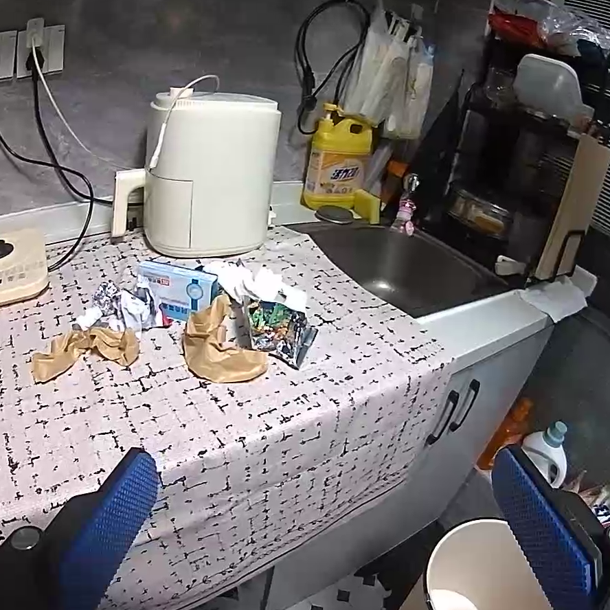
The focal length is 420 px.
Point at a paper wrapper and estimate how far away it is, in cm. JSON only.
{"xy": [210, 358], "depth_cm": 43.7}
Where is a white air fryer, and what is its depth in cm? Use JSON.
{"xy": [210, 144], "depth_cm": 54.7}
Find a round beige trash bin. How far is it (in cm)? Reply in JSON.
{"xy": [477, 606], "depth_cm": 65.9}
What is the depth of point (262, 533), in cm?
49.7
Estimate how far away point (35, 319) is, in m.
0.47
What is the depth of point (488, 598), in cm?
64.9
